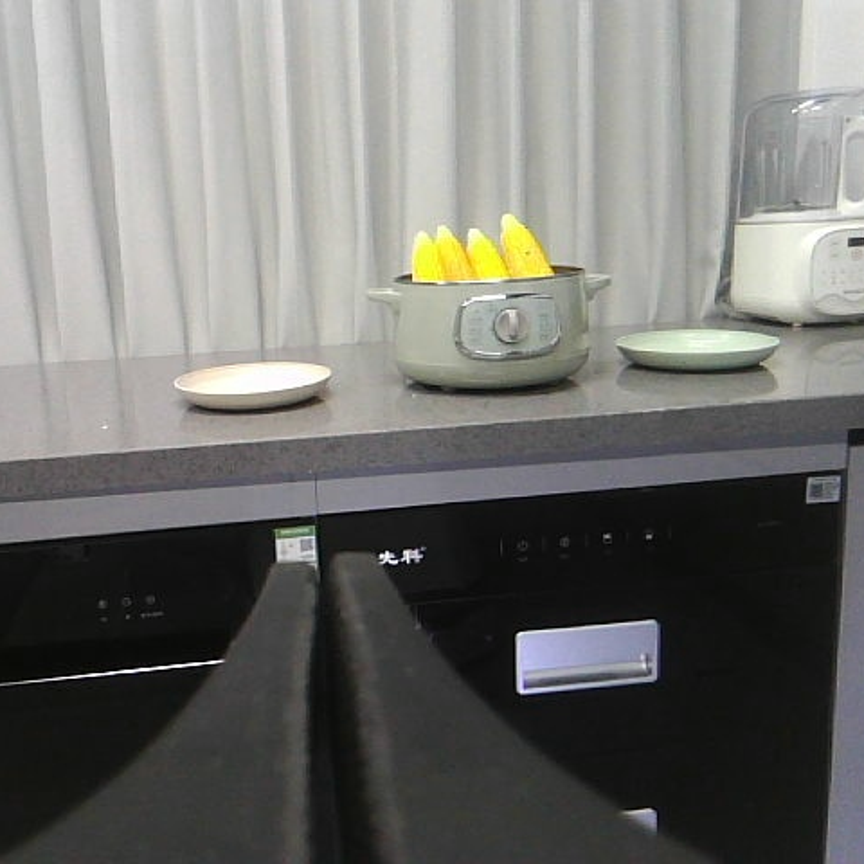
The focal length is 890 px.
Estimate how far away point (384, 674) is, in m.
0.09
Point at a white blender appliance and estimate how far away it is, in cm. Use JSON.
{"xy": [818, 218], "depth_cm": 136.9}
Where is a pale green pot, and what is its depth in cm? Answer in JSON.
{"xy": [492, 330], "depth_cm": 99.9}
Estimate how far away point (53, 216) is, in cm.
143.8
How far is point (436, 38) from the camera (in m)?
1.43
